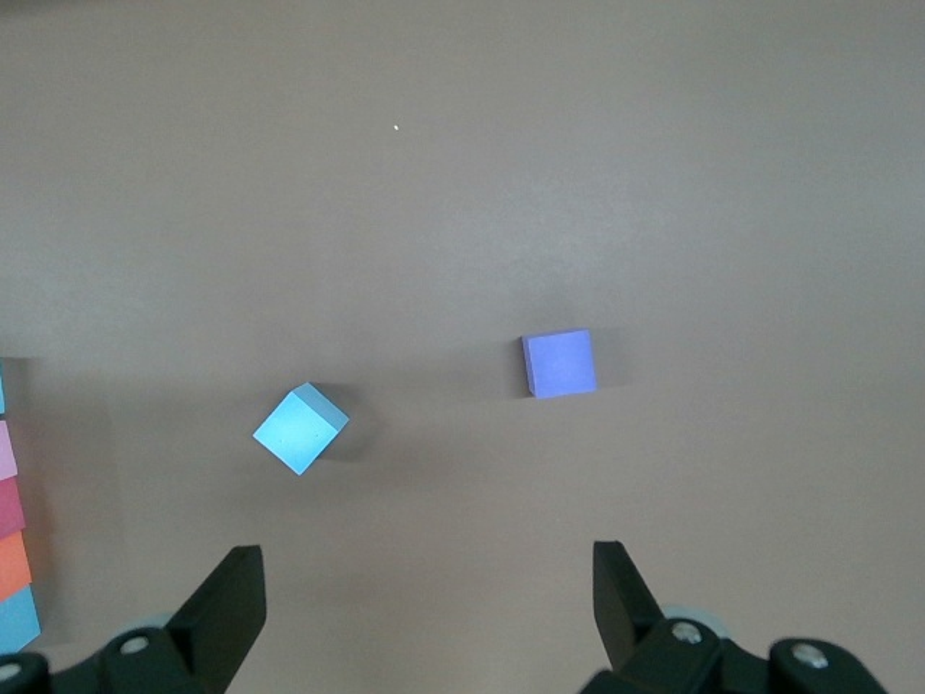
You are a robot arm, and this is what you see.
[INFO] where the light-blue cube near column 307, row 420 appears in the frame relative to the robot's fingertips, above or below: Above.
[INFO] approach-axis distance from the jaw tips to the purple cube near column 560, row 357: 37.3 centimeters.
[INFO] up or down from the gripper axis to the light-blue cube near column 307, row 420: Down.
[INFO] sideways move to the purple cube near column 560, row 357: Right by 10.4 centimeters.
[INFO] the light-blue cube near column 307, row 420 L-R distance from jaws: Left by 13.9 centimeters.
